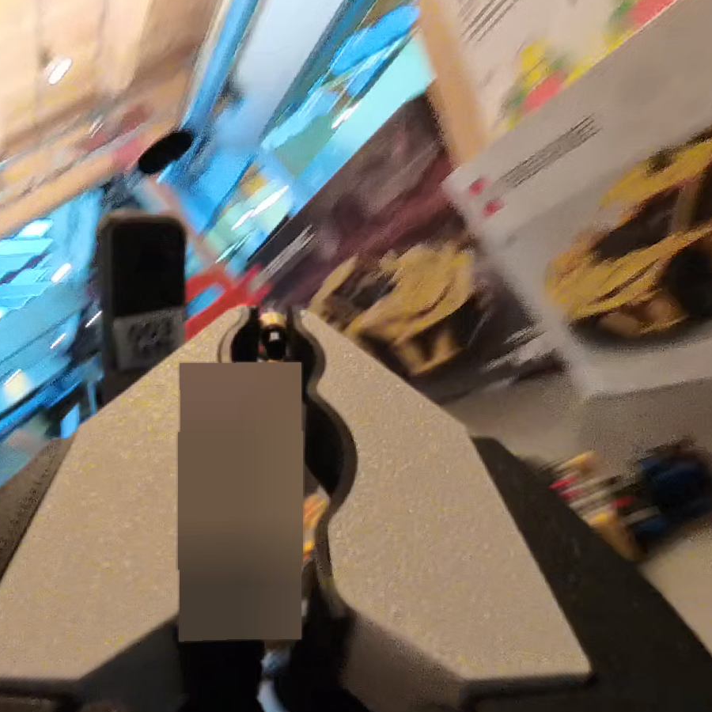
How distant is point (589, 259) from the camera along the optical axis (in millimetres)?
418

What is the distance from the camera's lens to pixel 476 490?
3.47 inches

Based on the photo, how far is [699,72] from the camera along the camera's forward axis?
325mm

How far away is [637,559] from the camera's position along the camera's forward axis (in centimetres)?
30.1

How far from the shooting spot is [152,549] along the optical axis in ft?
0.242

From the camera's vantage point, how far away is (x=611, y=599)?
0.243 feet
